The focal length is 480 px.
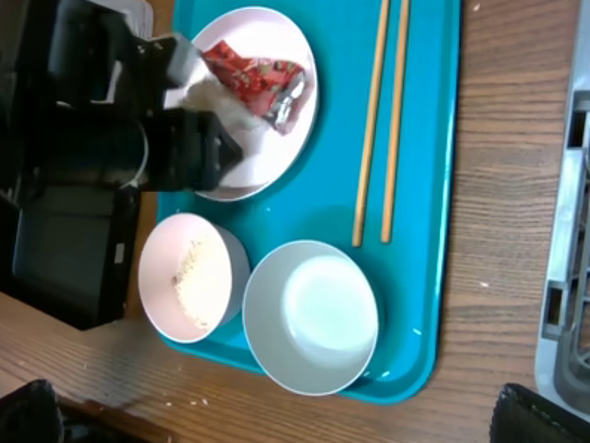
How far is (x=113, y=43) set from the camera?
0.981 ft

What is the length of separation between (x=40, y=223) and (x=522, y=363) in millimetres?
609

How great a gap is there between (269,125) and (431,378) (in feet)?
0.85

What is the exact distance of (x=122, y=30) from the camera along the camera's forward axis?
0.30 metres

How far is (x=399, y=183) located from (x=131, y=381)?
1.242 ft

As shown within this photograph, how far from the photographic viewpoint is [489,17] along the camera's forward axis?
1.203ft

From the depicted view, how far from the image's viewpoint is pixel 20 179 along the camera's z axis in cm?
28.2

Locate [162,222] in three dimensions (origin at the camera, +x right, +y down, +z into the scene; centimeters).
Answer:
(-13.1, 0.1, 47.2)

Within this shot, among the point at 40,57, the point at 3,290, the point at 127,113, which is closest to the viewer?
the point at 40,57

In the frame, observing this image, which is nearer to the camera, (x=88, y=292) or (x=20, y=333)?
(x=88, y=292)

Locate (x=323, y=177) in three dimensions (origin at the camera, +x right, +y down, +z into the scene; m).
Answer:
(0.024, -0.038, 0.428)

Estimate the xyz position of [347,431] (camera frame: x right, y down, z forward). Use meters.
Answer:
(0.044, 0.177, 0.404)

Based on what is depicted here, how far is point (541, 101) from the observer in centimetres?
34.5

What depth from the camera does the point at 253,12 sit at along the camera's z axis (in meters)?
0.45

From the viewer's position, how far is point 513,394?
8.9 centimetres

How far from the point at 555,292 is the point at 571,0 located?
214mm

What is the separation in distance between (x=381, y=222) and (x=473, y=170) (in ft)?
0.26

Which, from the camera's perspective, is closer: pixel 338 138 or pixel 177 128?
pixel 177 128

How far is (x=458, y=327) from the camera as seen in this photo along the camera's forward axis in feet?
1.19

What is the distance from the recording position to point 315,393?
366 millimetres

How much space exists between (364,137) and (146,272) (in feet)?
0.83

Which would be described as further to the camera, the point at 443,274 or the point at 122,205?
the point at 122,205

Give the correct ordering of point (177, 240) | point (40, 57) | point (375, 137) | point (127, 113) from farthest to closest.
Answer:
1. point (177, 240)
2. point (375, 137)
3. point (127, 113)
4. point (40, 57)
